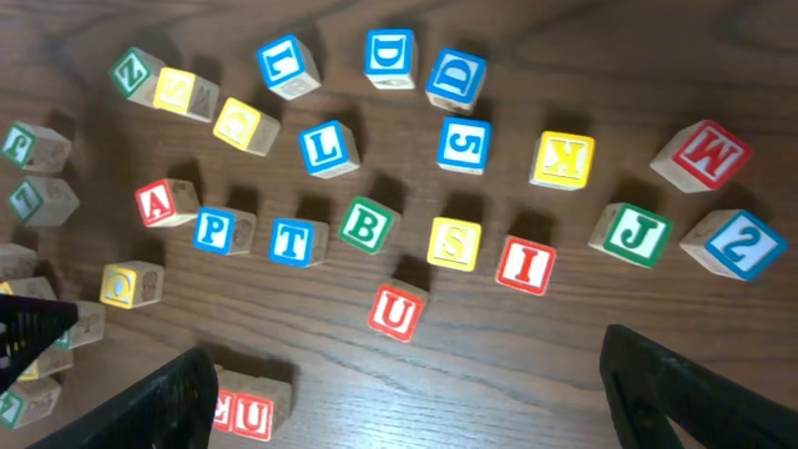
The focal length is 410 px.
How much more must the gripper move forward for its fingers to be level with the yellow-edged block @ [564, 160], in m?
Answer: That'd be 0.163 m.
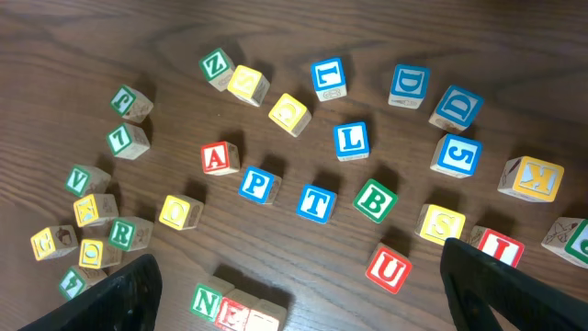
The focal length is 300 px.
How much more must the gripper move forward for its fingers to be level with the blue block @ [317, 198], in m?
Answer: That'd be 0.169 m.
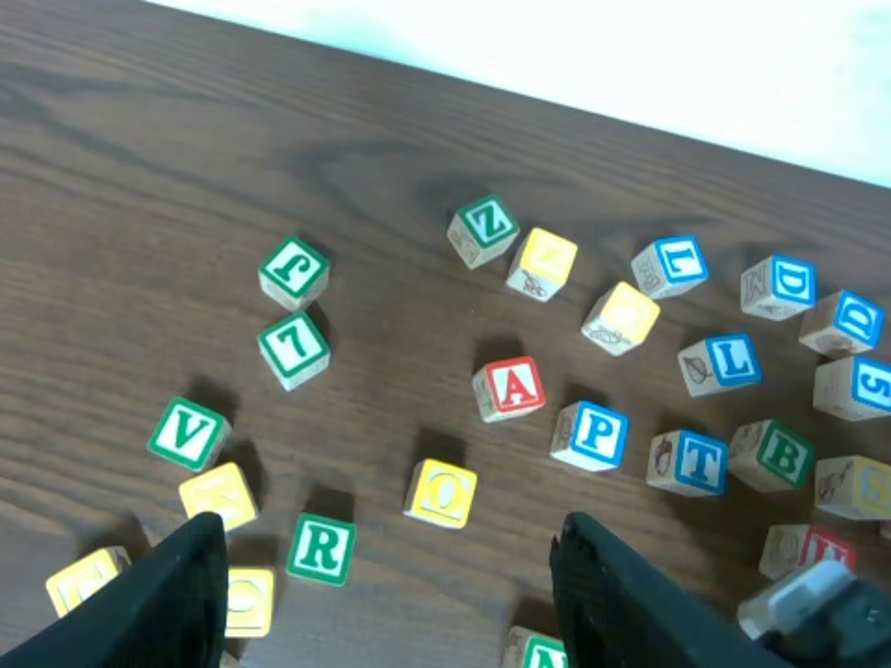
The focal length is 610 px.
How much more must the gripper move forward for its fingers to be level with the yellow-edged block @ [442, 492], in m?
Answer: That'd be 0.177 m.
